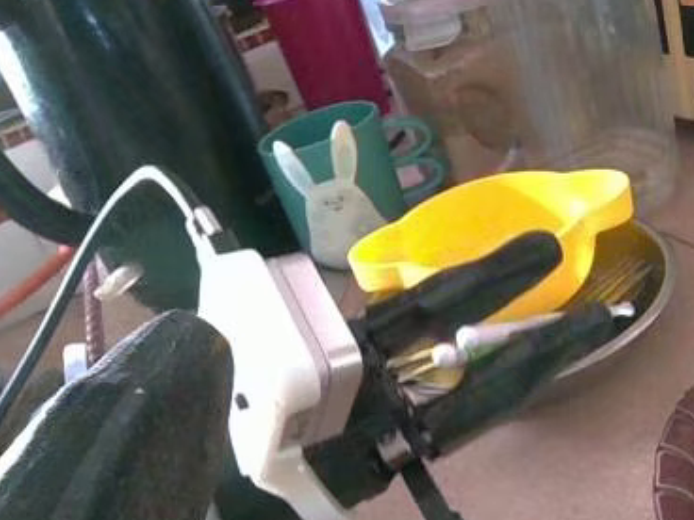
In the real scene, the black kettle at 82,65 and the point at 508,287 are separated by 34 cm, point to point.
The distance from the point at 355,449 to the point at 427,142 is 31 cm.
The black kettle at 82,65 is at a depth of 49 cm.
